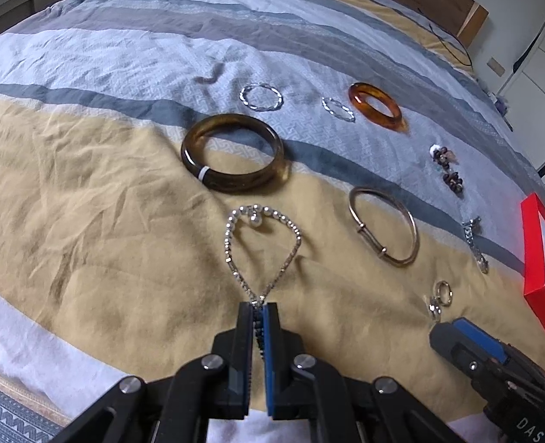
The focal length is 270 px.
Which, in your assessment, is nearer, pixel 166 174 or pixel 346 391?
pixel 346 391

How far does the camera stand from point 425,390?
0.13 metres

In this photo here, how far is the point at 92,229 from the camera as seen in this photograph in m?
0.13

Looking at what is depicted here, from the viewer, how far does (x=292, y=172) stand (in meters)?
0.19

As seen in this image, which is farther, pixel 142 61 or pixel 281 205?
pixel 142 61

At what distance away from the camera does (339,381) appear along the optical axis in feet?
0.21

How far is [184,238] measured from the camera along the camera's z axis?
14.0 centimetres

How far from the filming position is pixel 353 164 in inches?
8.35

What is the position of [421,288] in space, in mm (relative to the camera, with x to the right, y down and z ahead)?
(112, 48, 170)

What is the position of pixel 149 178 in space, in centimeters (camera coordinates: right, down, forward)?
(-7.8, -2.8, 15.5)

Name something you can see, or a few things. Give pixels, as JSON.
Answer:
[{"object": "silver bead necklace", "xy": [262, 230]}, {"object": "dark brown bangle", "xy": [234, 157]}]

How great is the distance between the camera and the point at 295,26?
1.293 ft

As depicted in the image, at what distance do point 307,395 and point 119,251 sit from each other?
0.392 ft

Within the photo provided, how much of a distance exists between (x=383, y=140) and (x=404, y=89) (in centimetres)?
20.4

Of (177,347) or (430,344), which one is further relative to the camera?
(430,344)

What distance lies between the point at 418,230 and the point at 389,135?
12.1 cm

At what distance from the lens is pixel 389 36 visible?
651 mm

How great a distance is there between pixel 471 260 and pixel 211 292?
24.4 cm
